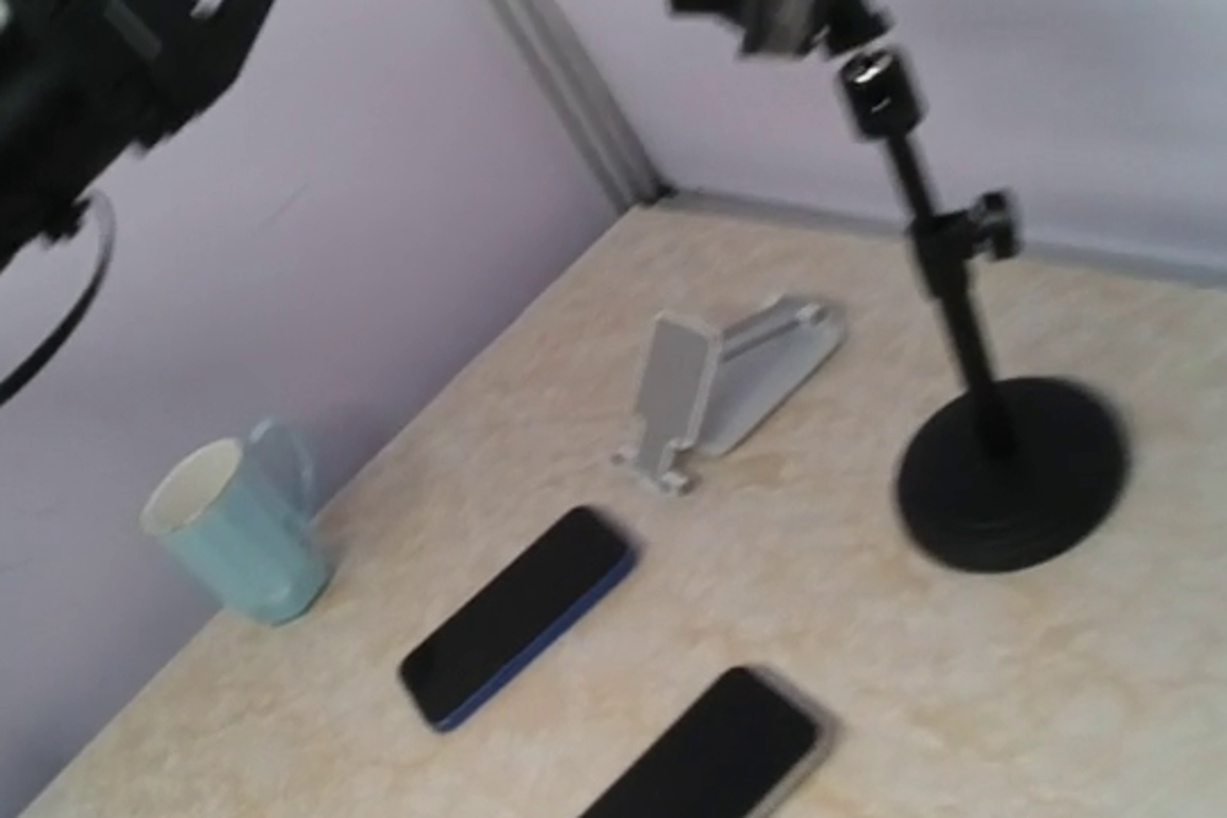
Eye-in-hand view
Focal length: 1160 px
Where would you grab the pale blue mug seen at (240, 534), its right or left side, to pull it out toward the nearest side edge of the image?
Options: right | left
-> left
A tray lid slides in from the camera's right side. Which is hidden last: the blue-edged phone seen at (554, 582) or the pale blue mug seen at (240, 534)?
Options: the blue-edged phone | the pale blue mug
-> the pale blue mug
